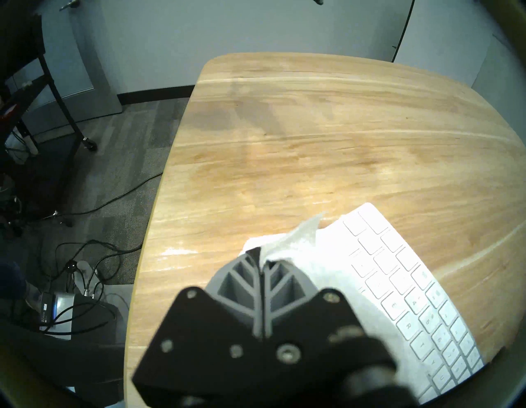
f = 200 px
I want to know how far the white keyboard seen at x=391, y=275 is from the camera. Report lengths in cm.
Around 14.3 centimetres.
